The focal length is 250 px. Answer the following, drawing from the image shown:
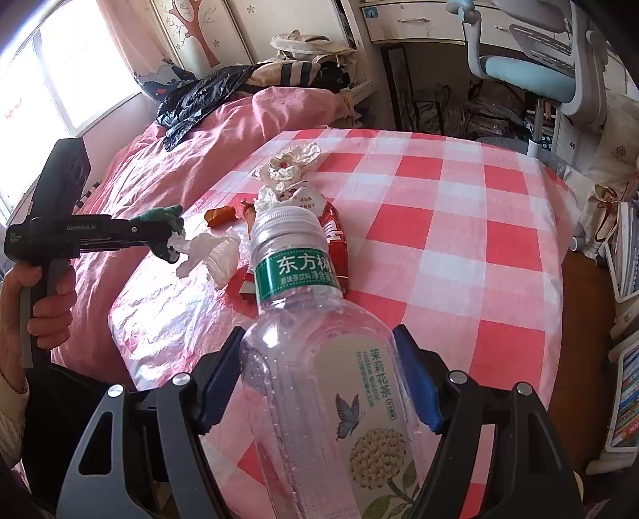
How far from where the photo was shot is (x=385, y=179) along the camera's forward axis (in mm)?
271

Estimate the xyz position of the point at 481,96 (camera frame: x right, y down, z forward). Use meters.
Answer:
(0.859, -0.915, 0.849)

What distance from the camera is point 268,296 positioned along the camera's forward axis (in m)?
0.10

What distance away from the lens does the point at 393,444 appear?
6.3cm

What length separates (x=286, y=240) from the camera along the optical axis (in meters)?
0.11

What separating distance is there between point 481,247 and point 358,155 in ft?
0.72

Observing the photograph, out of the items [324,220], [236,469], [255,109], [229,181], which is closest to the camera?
[236,469]

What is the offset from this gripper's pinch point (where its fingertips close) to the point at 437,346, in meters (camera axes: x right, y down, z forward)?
(0.077, 0.015, 0.014)

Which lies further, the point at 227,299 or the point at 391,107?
the point at 391,107

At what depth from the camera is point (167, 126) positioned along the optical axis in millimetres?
885

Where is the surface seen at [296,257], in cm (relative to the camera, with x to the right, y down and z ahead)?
(-0.9, -0.5, 10.3)

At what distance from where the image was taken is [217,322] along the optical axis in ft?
0.69

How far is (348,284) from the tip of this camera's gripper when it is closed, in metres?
0.07

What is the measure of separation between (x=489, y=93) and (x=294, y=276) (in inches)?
58.81

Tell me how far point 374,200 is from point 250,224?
14.0 cm

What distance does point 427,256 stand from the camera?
0.627ft

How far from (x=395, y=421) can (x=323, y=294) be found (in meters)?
0.05

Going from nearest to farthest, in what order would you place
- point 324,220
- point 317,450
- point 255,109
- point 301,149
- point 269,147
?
1. point 317,450
2. point 324,220
3. point 301,149
4. point 269,147
5. point 255,109

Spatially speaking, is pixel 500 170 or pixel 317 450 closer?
pixel 317 450

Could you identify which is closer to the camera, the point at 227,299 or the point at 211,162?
the point at 227,299

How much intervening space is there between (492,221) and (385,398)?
0.674 feet

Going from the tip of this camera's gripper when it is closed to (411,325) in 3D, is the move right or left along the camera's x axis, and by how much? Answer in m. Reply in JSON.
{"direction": "right", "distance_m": 0.063}

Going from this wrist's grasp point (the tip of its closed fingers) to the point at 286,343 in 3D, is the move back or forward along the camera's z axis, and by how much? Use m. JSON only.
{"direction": "back", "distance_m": 0.053}

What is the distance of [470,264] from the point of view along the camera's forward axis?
0.17 meters

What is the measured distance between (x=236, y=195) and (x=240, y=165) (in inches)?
4.16

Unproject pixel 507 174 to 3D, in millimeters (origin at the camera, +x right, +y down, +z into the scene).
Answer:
(229, -115, 218)

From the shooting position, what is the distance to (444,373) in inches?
2.87
